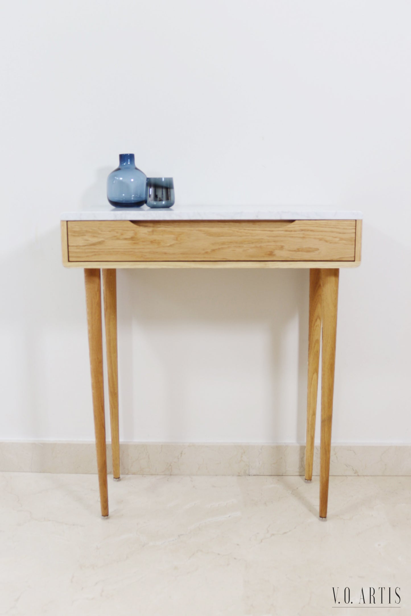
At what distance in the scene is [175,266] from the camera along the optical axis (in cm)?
124

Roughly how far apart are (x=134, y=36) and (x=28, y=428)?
1.23 metres

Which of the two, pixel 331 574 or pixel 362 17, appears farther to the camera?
pixel 362 17

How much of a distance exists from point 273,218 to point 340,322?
0.55 meters

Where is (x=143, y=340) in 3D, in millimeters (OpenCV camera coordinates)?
(-193, 100, 1646)

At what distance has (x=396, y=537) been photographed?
1.34 m

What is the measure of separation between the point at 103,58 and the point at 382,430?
1.40 m

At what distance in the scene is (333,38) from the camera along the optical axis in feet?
4.88

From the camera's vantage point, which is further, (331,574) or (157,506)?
(157,506)

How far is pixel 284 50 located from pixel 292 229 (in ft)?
2.01

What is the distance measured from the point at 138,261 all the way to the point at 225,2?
81cm

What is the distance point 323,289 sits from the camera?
1302 mm

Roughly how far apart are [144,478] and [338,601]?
72cm

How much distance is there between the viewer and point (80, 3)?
59.2 inches

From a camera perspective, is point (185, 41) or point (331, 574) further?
point (185, 41)

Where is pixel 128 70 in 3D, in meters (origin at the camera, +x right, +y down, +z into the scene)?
(-0.22, -0.68, 1.53)

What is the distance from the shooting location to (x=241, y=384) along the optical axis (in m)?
1.65

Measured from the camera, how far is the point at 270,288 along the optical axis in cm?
161

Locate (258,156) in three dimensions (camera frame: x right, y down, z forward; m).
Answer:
(0.15, -0.44, 1.55)

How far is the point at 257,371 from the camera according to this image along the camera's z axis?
5.41 ft

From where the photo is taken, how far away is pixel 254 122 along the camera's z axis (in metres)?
1.53
